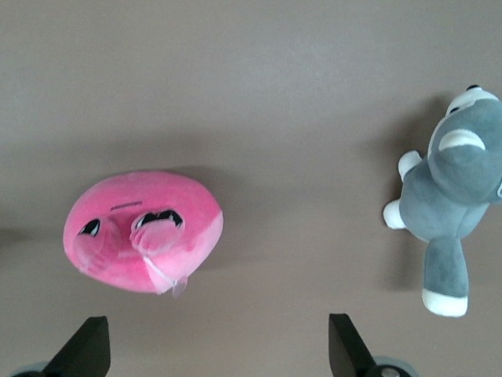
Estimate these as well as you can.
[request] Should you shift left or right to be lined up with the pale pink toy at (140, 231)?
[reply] left
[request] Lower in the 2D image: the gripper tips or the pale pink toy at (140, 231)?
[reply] the gripper tips
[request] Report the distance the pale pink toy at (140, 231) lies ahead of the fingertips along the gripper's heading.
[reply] 180 mm
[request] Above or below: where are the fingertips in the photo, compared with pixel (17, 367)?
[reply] above
